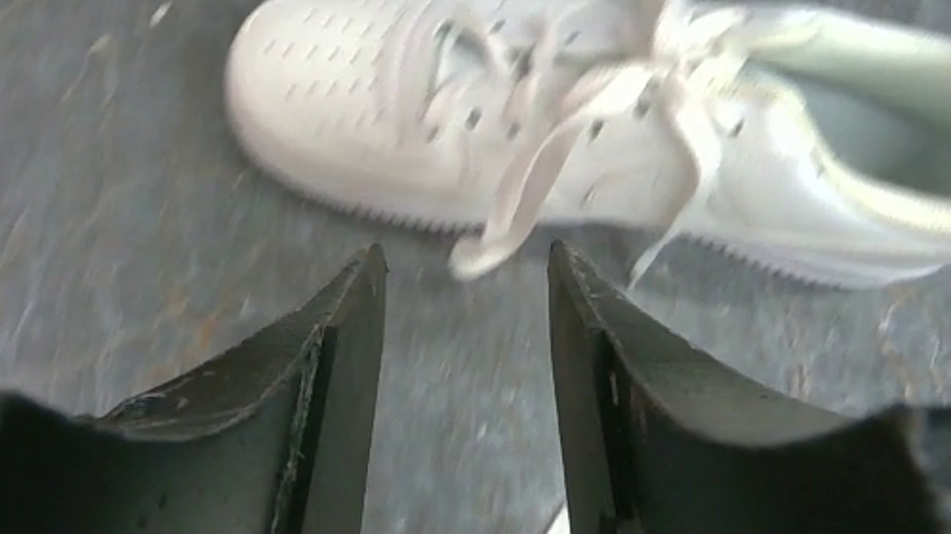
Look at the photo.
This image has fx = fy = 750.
1. What advance is still needed to bring the fingertips level with the shoe at (913, 138)?
Approximately 9.9 centimeters
2. Is the shoe at (913, 138) right of the gripper or left of it?
Right
